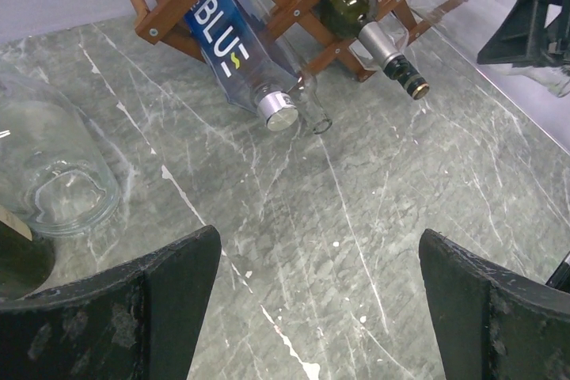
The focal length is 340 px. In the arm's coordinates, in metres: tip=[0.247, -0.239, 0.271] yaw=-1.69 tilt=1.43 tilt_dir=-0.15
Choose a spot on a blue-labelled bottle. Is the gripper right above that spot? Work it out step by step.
Blue-labelled bottle: at (235, 47)
Going straight down, the gripper lands at: (264, 328)
Gap right in the image ≈ -0.068 m
Gap up in the image ≈ 0.221 m
Image right, in the arm's axes = (cos(yaw), sin(yaw)) = (cos(-1.69), sin(-1.69)) = (-0.119, -0.993)
Image up, in the arm's axes = (-sin(yaw), cos(yaw)) = (0.993, -0.119)
Move = gap right · image right + gap up · image up = -0.068 · (-0.119, -0.993) + 0.221 · (0.993, -0.119) = (0.228, 0.041) m
New position = tip + move = (0.247, -0.239) + (0.228, 0.041) = (0.475, -0.198) m
Distance to move = √(0.228² + 0.041²) = 0.232 m
Lined up (within 0.02 m)? 0.232 ≥ 0.02, so no
